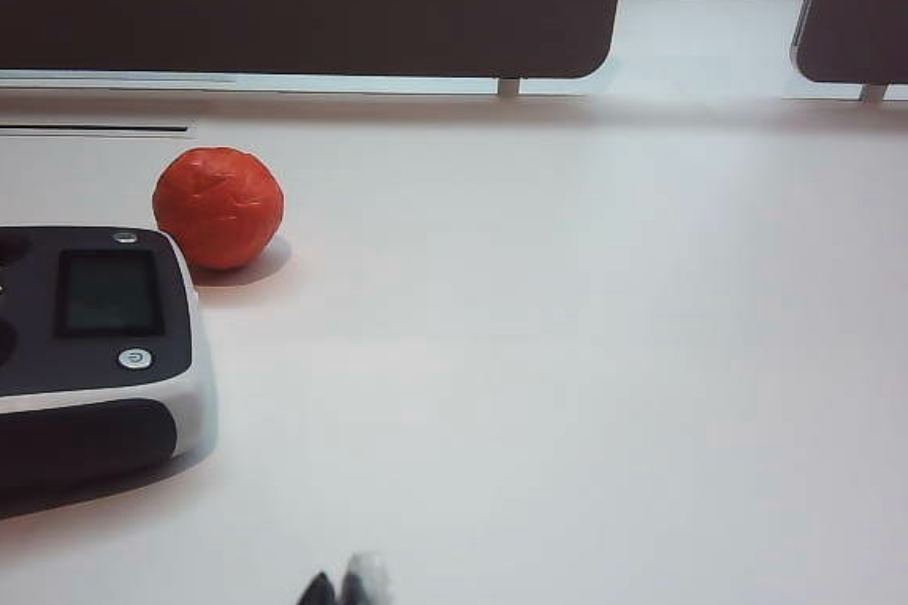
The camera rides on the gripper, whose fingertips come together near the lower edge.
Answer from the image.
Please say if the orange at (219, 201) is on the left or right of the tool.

Pretty sure it's left.

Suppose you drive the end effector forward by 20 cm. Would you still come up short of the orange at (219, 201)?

Yes.

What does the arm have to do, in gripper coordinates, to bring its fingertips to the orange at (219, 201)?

You'd move 10.7 cm left, 8.4 cm down and 32.1 cm forward.

